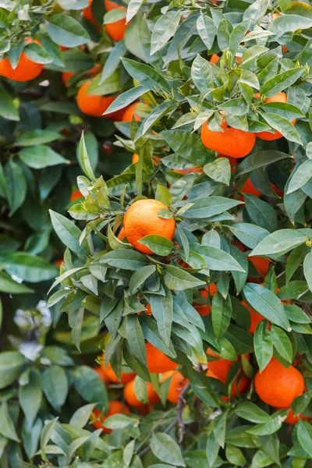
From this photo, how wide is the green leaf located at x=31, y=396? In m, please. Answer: 0.04 m.
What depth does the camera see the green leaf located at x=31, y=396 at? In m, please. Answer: 1.42 m.
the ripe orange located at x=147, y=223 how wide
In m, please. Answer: 0.07 m.
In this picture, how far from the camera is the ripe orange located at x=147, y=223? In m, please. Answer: 1.08 m.
